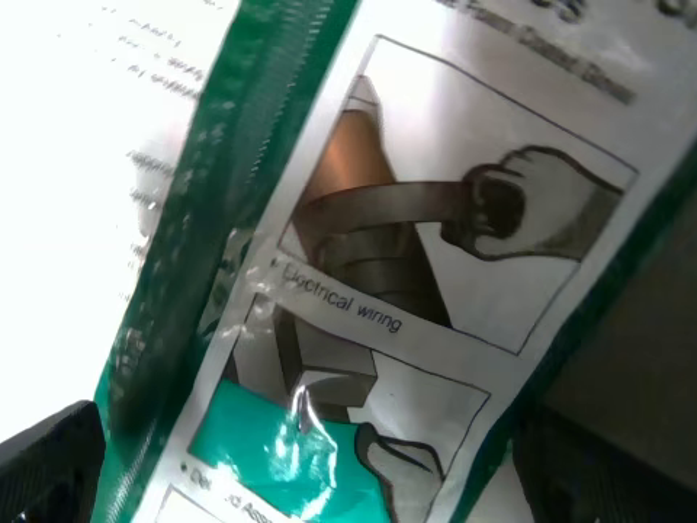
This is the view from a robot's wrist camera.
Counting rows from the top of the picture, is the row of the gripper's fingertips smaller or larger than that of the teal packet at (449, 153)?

Larger.

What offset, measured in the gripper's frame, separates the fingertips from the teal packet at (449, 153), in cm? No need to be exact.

3 cm right, then 5 cm up, then 2 cm forward.

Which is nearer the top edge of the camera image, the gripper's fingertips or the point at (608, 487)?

The gripper's fingertips.

